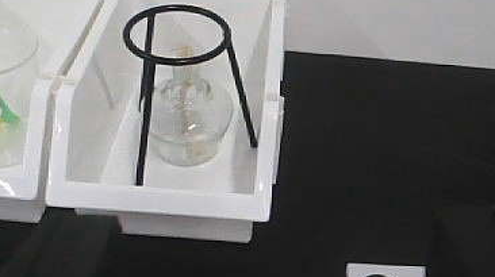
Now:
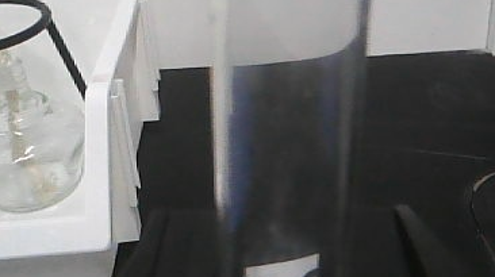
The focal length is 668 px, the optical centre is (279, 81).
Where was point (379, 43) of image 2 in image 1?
[458, 55]
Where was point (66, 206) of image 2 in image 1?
[212, 166]
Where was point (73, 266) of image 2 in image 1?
[230, 223]
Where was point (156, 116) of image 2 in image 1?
hidden
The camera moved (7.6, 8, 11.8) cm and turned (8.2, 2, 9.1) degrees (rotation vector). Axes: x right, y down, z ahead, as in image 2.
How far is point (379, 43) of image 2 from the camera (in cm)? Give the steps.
In image 1: (458, 55)
Lens distortion: small
Corrected for the turn = (458, 55) rotated by (-8.2, -2, -9.1) degrees = (435, 124)
Disparity in y = 124 - 43 = 81 px
Pixels from centre = 124 - 81 = 43 px
Depth = (focal length * move down - pixels from centre * move ahead) / disparity = (668 * 8 - 43 * 11.8) / 81 = (5344 - 507.4) / 81 = 4836.6 / 81 = 59.7 cm
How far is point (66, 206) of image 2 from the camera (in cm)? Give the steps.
In image 1: (212, 166)
Lens distortion: small
Corrected for the turn = (212, 166) rotated by (-8.2, -2, -9.1) degrees = (209, 278)
Disparity in x = 209 - 66 = 143 px
Pixels from centre = 209 - 279 = -70 px
Depth = (focal length * move right - pixels from centre * move ahead) / disparity = (668 * 7.6 - (-70) * 11.8) / 143 = (5076.8 - (-826)) / 143 = 5902.8 / 143 = 41.3 cm
